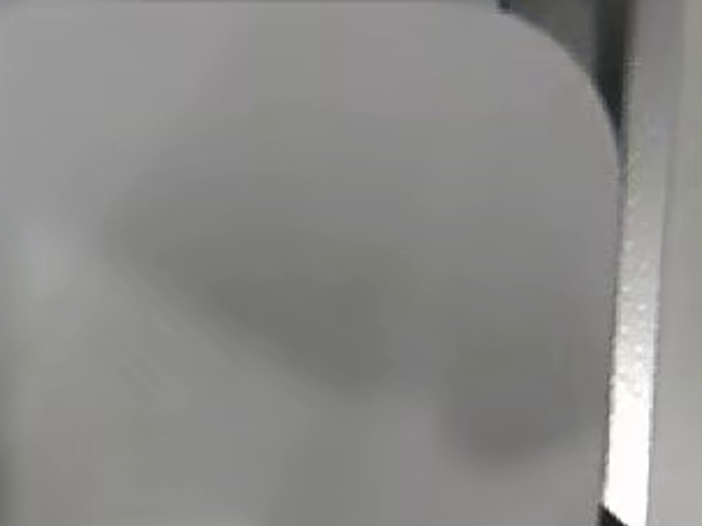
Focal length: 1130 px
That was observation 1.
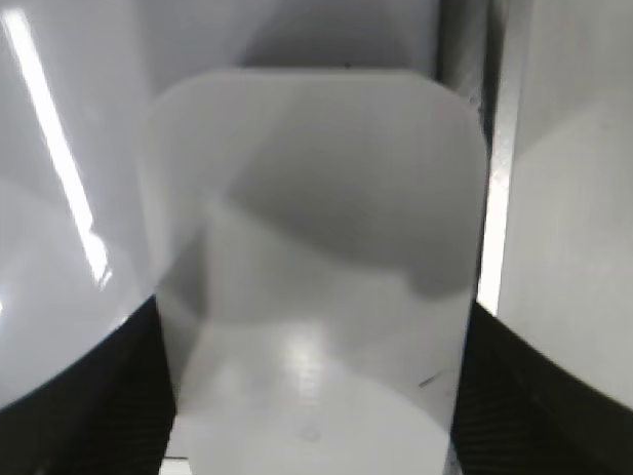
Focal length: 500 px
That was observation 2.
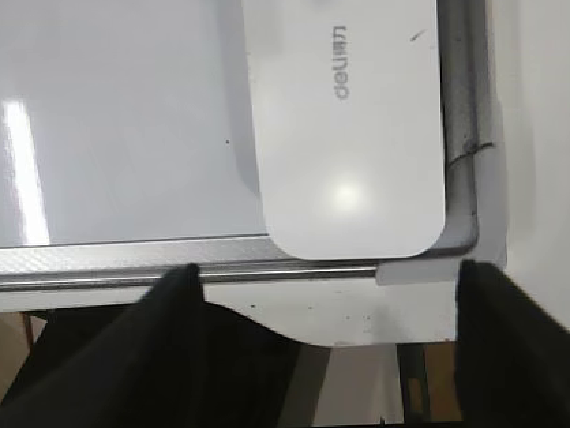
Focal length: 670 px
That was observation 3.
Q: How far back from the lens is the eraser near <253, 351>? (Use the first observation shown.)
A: 92 millimetres
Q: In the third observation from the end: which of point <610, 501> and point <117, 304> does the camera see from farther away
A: point <610, 501>
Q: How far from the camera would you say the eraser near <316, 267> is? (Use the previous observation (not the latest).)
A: 97 millimetres
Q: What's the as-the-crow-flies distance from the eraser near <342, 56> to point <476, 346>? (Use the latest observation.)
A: 122 millimetres
